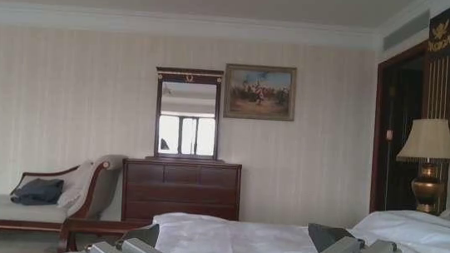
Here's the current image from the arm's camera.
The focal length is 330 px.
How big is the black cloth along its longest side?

0.42 m.

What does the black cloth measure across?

That'd be about 0.25 m.

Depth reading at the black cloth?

I'd estimate 3.02 m.

